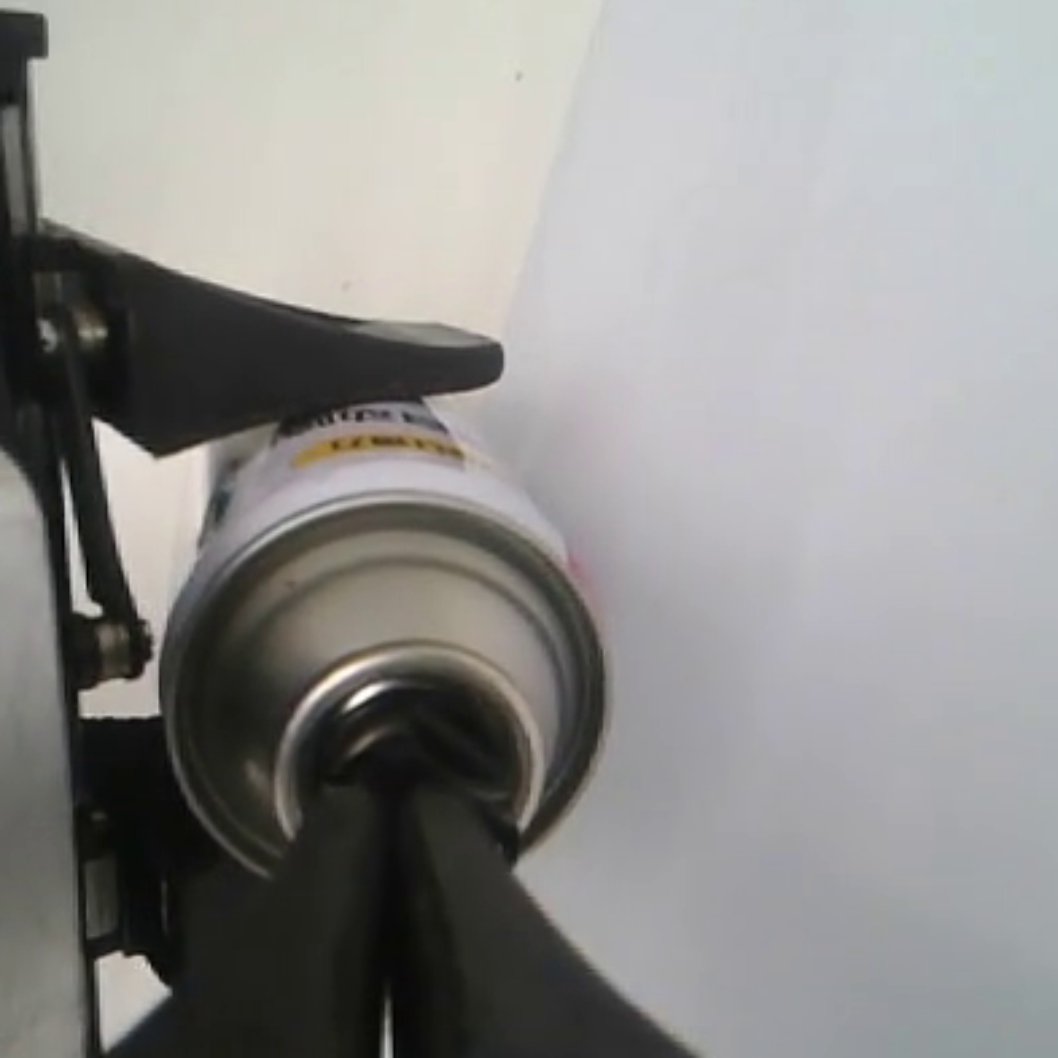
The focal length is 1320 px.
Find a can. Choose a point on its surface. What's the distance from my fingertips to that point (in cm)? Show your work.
Where the fingertips would meet: pixel (386, 955), depth ≈ 12.0 cm
Can: pixel (380, 585), depth ≈ 15.0 cm
Forward = object depth - fingertip depth = 15.0 - 12.0 = 3.0 cm
Right of the fingertips ≈ 0.0 cm
Down from the fingertips ≈ -3.3 cm
Distance = sqrt(forward^2 + right^2 + down^2) = sqrt(3.0^2 + 0.0^2 + (-3.3)^2) = 4.5 cm
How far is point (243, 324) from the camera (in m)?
0.181
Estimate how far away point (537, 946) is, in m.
0.088
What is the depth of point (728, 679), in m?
0.226
